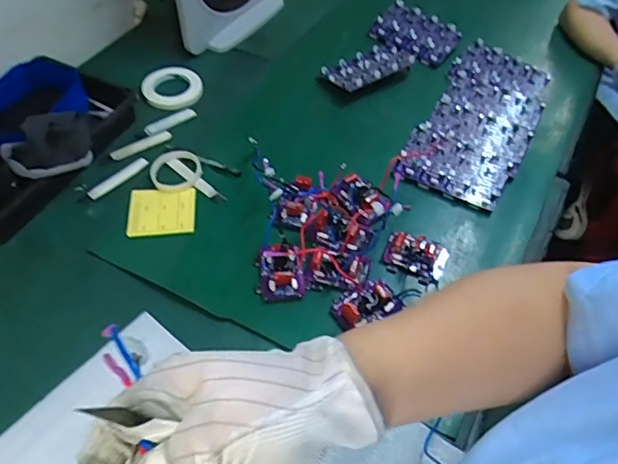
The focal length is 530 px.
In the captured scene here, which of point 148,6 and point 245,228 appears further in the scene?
point 148,6

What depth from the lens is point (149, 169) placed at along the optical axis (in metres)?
0.959

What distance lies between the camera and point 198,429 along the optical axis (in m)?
0.213

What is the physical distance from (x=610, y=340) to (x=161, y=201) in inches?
30.49

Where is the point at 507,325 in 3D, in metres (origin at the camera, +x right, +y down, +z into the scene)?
(0.121, 0.057, 0.319)

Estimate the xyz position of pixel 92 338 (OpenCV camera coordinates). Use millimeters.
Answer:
(-314, 155, 766)

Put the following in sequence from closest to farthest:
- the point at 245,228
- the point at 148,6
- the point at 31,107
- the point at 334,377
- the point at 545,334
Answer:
the point at 334,377 < the point at 545,334 < the point at 245,228 < the point at 31,107 < the point at 148,6

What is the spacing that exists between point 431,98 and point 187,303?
0.690 meters

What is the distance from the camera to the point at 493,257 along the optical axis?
884 mm

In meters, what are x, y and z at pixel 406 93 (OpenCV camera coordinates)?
(0.214, -0.300, 1.143)

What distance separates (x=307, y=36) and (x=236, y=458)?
4.391ft

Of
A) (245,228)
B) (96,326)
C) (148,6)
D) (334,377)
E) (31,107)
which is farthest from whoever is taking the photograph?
(148,6)

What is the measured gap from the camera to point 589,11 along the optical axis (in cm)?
122.7

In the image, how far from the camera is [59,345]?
763 mm

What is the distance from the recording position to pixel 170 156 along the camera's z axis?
97.5 centimetres

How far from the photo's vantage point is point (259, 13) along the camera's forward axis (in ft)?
4.233

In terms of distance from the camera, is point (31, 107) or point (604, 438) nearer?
point (604, 438)

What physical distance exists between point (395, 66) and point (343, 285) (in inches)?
21.44

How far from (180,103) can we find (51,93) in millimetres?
259

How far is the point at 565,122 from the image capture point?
108.9 centimetres

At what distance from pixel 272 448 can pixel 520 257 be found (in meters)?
0.786

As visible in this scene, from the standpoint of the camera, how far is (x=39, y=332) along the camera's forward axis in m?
0.770

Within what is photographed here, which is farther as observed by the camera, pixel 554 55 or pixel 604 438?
pixel 554 55
